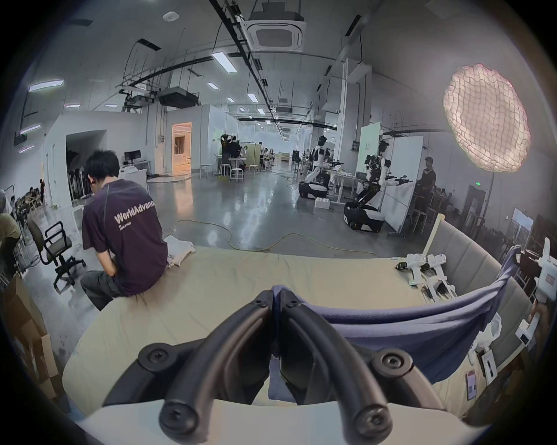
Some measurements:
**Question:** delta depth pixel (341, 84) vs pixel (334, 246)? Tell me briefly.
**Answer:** By about 236 cm.

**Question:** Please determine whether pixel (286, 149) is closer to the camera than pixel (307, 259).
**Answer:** No.

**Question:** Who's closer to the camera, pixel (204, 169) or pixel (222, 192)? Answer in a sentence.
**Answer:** Pixel (222, 192) is closer.

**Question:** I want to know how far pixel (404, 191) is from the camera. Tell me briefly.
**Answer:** Somewhere near 228 cm.

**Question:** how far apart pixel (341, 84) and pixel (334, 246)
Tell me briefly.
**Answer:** roughly 621 cm

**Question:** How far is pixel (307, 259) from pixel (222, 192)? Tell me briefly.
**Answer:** 343 cm

